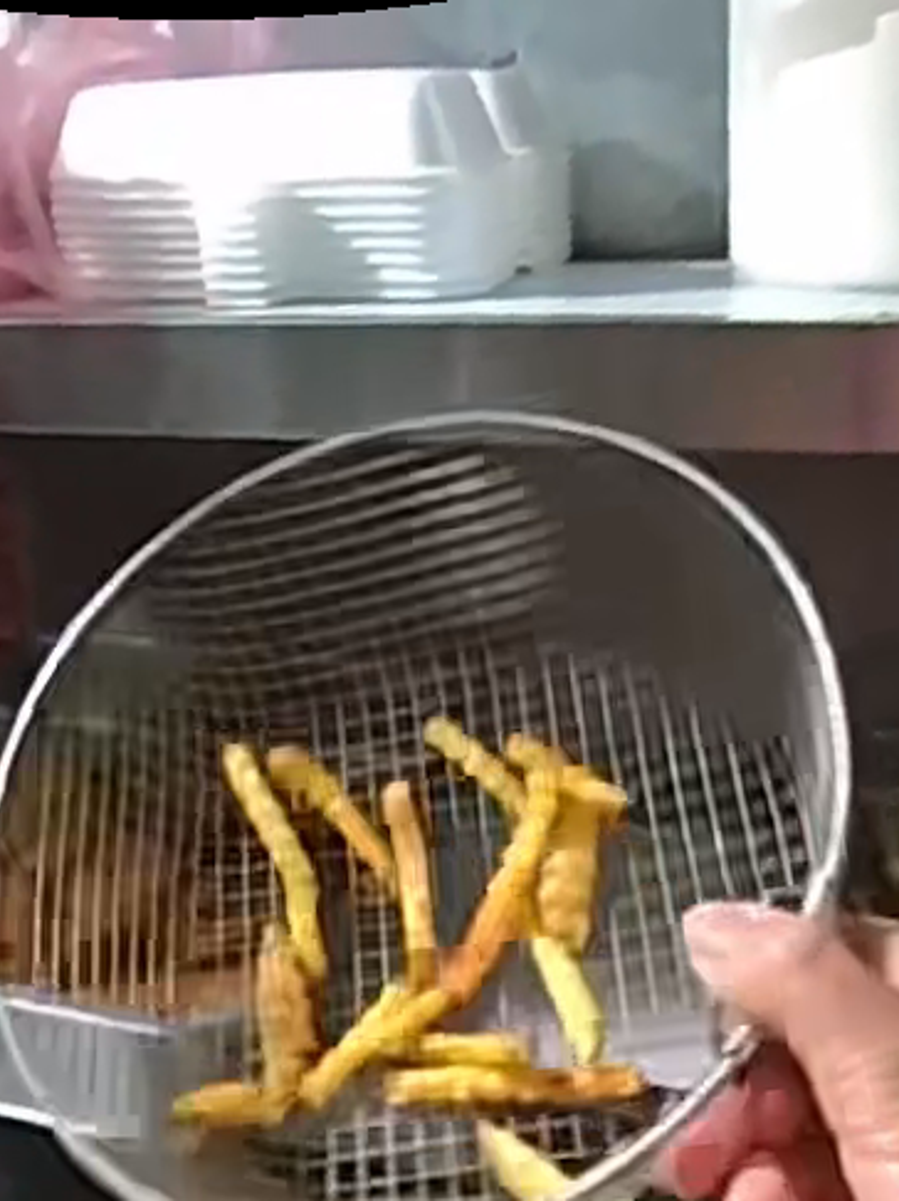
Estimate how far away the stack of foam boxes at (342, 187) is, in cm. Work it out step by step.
Opposite edges: (52, 200), (569, 177)
Real size ≈ 21.9 cm
Size in pixels = √((569 − 52)² + (200 − 177)²) = 518 px
Focal length ≈ 1550 px
Depth = focal length × real size / size in pixels = 1550 × 21.9 / 518 = 65.5 cm
